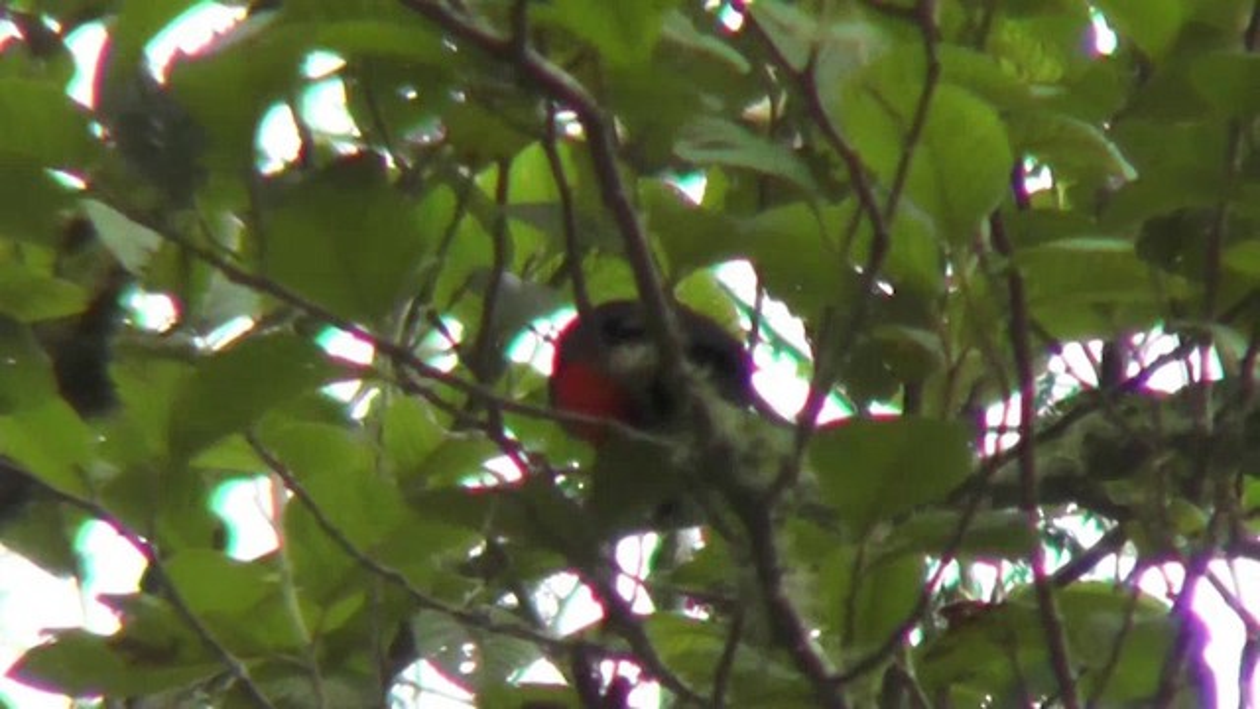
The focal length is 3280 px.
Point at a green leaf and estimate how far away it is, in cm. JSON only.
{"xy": [105, 668], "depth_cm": 122.7}
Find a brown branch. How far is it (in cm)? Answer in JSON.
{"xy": [396, 574], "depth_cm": 120.2}
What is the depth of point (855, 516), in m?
1.164
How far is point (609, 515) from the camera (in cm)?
119.1
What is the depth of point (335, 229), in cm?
109.3
